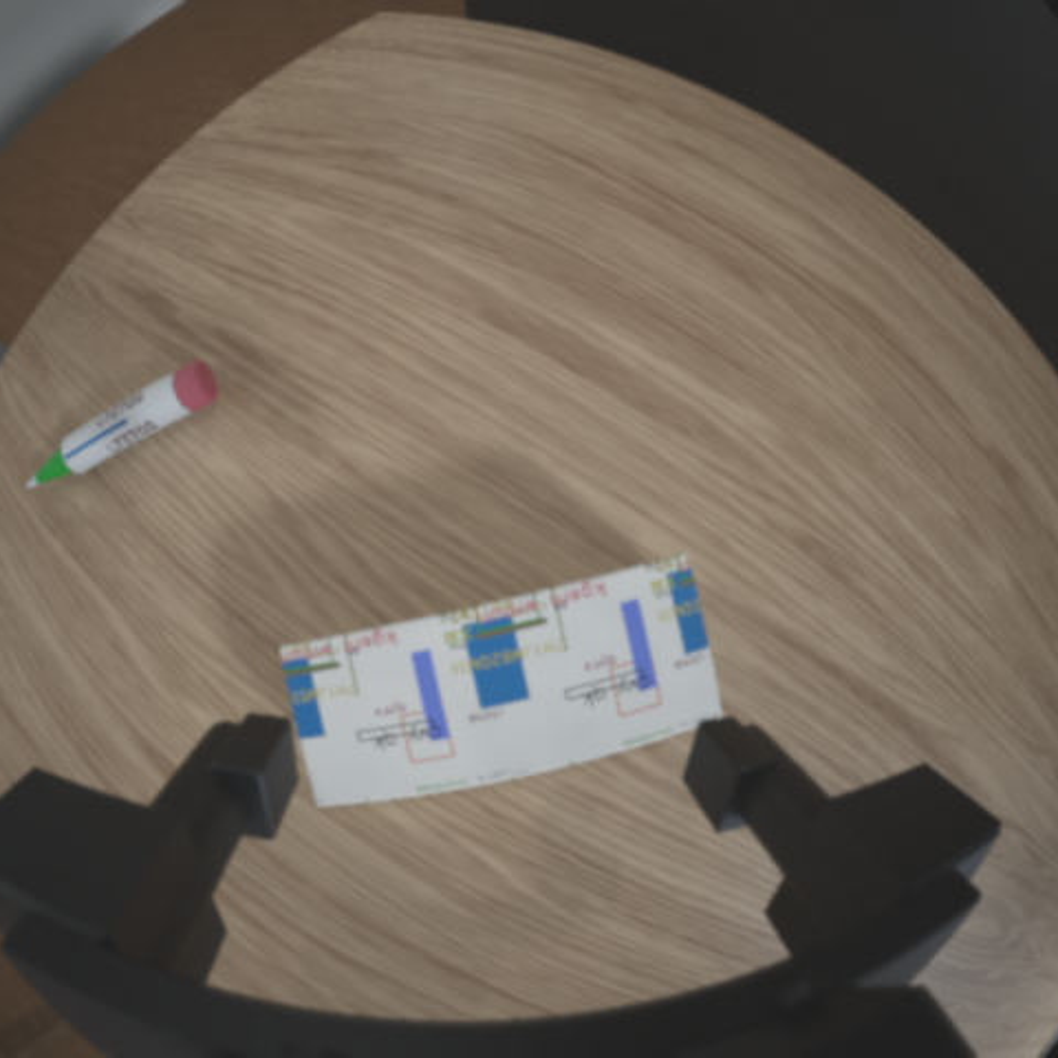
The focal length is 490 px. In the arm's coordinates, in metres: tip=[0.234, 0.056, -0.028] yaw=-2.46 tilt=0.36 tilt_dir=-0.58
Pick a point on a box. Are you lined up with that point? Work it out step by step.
Box: at (503, 686)
Where the gripper would land: (501, 709)
Offset right in the image ≈ 0.000 m
Offset up in the image ≈ 0.006 m
Image right, in the arm's axes = (cos(yaw), sin(yaw)) = (cos(-2.46), sin(-2.46)) = (-0.777, -0.630)
Image up, in the arm's axes = (-sin(yaw), cos(yaw)) = (0.630, -0.777)
Move = offset right × image right + offset up × image up = 0.000 × (-0.777, -0.630) + 0.006 × (0.630, -0.777) = (0.004, -0.005) m
New position = tip + move = (0.234, 0.056) + (0.004, -0.005) = (0.238, 0.051) m
Distance to move = √(0.004² + (-0.005)²) = 0.006 m
Lined up (within 0.02 m)? 0.006 < 0.02, so yes
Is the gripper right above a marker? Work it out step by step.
Marker: at (133, 422)
Where the gripper would land: (501, 709)
Offset right in the image ≈ -0.147 m
Offset up in the image ≈ 0.091 m
Image right, in the arm's axes = (cos(yaw), sin(yaw)) = (cos(-2.46), sin(-2.46)) = (-0.777, -0.630)
Image up, in the arm's axes = (-sin(yaw), cos(yaw)) = (0.630, -0.777)
Move = offset right × image right + offset up × image up = -0.147 × (-0.777, -0.630) + 0.091 × (0.630, -0.777) = (0.172, 0.022) m
New position = tip + move = (0.234, 0.056) + (0.172, 0.022) = (0.406, 0.078) m
Distance to move = √(0.172² + 0.022²) = 0.173 m
Lined up (within 0.02 m)? 0.173 ≥ 0.02, so no
